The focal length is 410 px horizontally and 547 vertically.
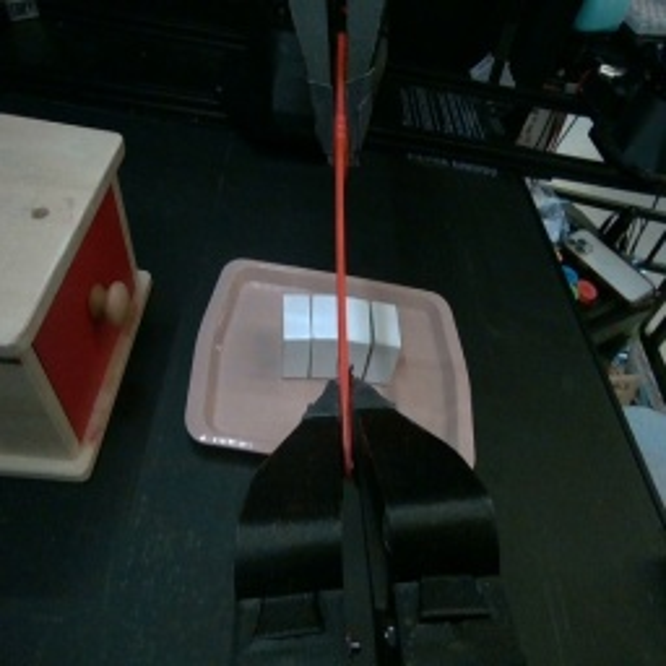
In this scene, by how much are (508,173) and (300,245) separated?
344 mm

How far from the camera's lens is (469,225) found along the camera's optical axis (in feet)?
1.652

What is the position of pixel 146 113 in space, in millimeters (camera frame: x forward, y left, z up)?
(520, 241, 215)

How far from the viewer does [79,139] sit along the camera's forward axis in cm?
28.0

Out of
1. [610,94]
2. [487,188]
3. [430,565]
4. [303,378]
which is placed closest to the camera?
[430,565]

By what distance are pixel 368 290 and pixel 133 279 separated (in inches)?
8.30

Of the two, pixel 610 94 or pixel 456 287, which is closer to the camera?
pixel 456 287

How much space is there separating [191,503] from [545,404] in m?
0.309

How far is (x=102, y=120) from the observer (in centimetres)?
50.0

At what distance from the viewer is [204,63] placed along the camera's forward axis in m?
0.614

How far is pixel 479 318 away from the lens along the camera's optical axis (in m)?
0.419

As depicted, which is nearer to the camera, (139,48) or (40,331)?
(40,331)

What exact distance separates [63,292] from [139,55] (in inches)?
18.95

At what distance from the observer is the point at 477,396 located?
36.6 centimetres

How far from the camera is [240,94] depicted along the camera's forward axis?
53.8 cm

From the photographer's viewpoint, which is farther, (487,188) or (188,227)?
(487,188)

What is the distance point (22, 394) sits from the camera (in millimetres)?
226

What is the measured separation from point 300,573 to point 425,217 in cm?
46.4

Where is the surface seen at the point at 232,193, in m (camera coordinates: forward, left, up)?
(0.461, 0.115, 0.120)

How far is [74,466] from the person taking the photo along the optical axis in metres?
0.268

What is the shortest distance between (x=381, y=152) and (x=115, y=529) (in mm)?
460

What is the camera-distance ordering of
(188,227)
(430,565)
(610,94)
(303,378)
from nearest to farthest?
(430,565)
(303,378)
(188,227)
(610,94)

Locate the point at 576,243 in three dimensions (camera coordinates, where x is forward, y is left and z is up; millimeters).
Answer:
(841, -502, 144)
